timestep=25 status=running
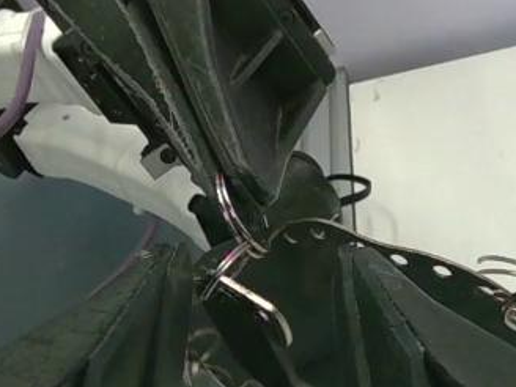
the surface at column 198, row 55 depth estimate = 18.1 cm.
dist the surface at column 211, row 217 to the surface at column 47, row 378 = 35.6 cm.
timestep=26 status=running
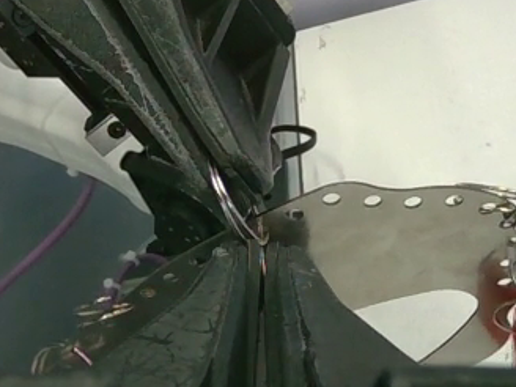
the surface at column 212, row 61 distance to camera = 17.4 cm.
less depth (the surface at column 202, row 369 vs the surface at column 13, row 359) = The surface at column 202, row 369.
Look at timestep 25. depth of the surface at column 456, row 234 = 54.0 cm.
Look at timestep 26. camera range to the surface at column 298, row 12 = 69.1 cm.
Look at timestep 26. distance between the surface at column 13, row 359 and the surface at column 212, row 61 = 43.9 cm.
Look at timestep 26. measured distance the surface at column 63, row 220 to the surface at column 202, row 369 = 56.2 cm.
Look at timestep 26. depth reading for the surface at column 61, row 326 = 54.3 cm.
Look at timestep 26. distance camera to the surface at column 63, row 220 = 61.8 cm.
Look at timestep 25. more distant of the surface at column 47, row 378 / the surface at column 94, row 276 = The surface at column 94, row 276.
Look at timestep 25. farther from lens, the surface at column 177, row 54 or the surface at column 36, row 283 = The surface at column 36, row 283.
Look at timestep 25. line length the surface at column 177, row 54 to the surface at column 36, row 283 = 53.4 cm.
